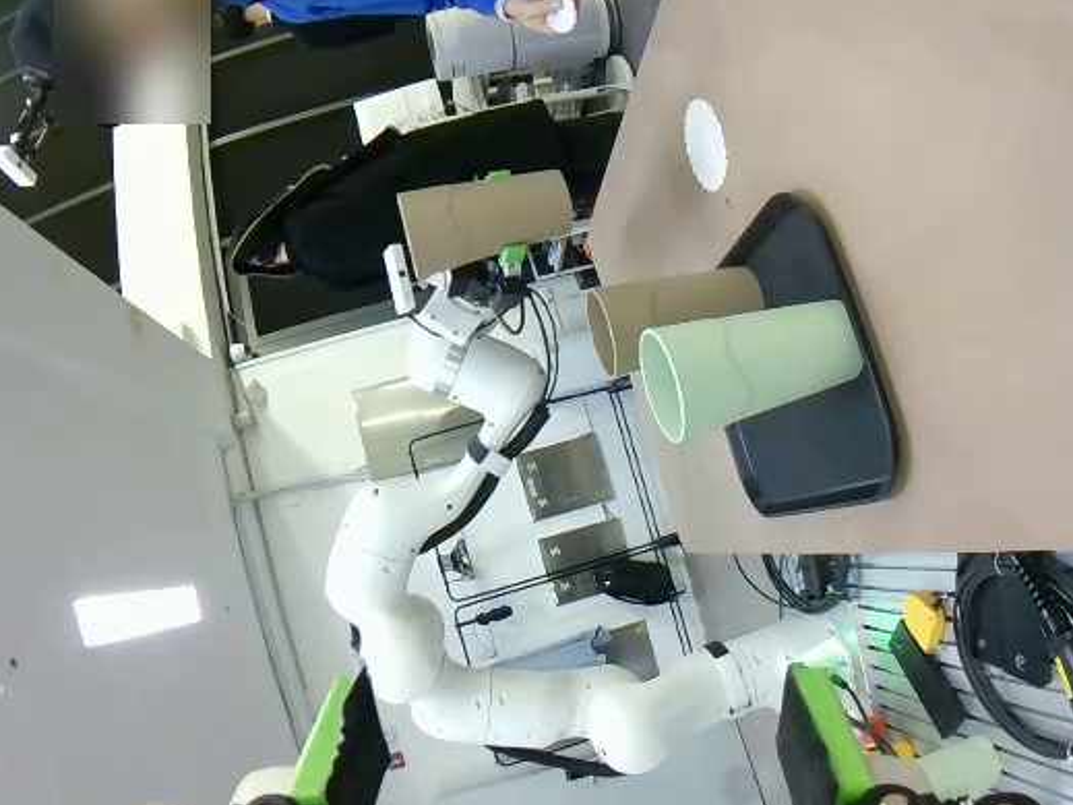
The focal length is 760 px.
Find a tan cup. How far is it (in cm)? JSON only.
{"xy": [623, 311], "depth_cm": 65.4}
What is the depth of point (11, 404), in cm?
191.7
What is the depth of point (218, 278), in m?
4.11
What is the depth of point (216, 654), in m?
3.08
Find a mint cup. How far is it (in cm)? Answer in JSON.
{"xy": [714, 373], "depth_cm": 51.0}
